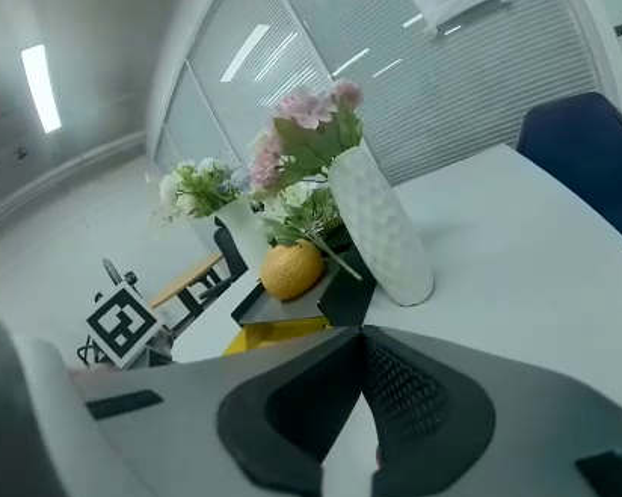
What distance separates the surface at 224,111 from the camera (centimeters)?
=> ~160.5 cm
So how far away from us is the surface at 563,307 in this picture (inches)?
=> ~5.1 in
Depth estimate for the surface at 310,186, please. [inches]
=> ~17.3 in
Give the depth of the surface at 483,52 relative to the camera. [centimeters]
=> ~50.2 cm
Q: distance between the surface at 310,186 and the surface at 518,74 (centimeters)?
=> ~90.7 cm
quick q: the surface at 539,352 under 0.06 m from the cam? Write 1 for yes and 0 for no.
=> 0
